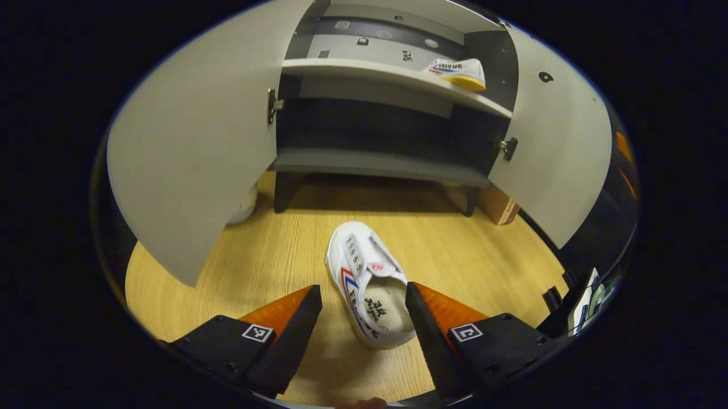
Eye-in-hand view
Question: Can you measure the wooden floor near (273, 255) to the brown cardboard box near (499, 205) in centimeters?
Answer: around 55.6 centimetres

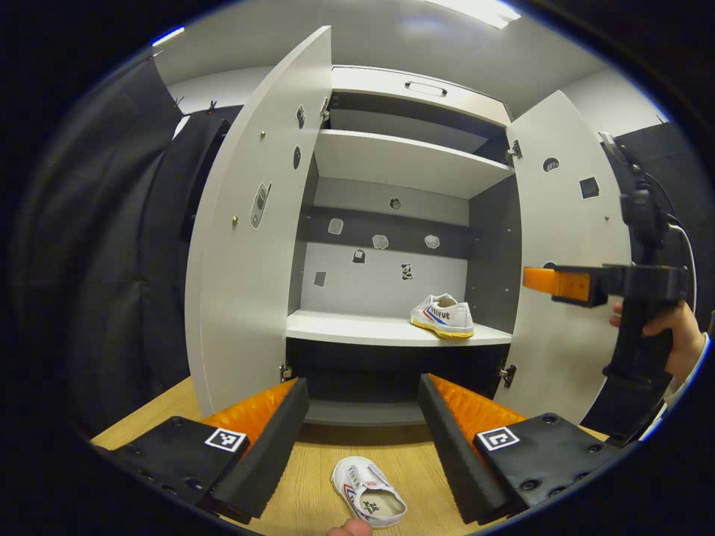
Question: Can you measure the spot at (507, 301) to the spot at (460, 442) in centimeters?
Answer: around 54.4 centimetres

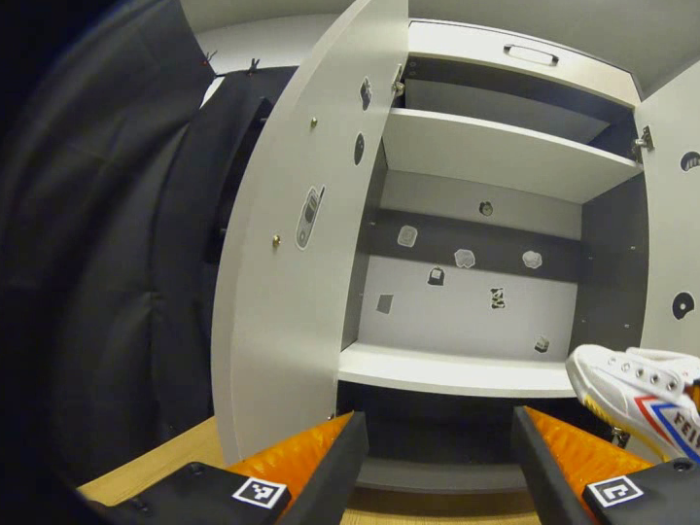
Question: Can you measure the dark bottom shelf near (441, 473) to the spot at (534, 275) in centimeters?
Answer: around 55.4 centimetres

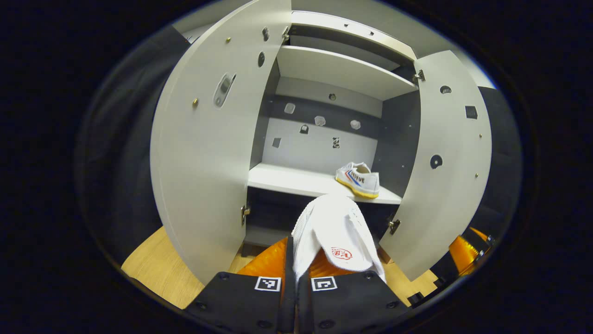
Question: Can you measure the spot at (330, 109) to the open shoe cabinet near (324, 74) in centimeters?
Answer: around 18.9 centimetres

